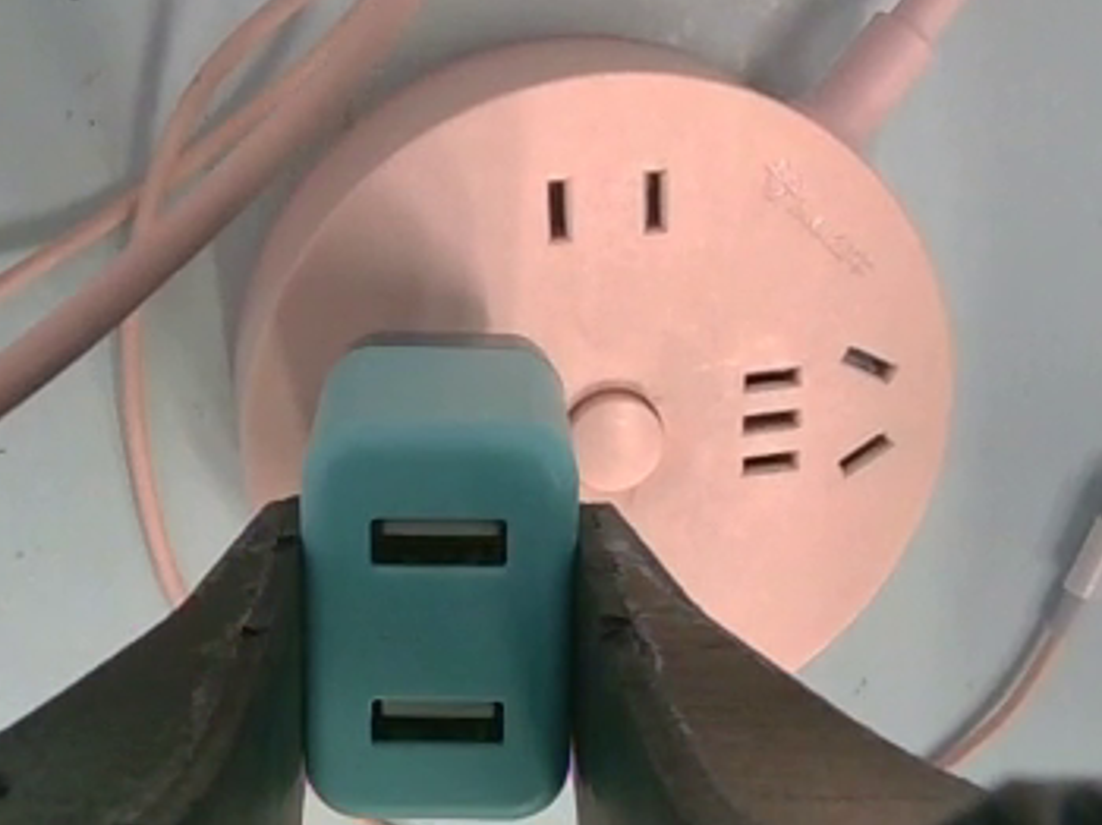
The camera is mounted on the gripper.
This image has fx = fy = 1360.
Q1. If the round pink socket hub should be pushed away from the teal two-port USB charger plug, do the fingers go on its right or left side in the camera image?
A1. left

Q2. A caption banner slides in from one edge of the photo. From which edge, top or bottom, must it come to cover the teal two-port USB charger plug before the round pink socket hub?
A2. bottom

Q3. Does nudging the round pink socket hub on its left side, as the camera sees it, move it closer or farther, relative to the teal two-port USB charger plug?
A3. farther

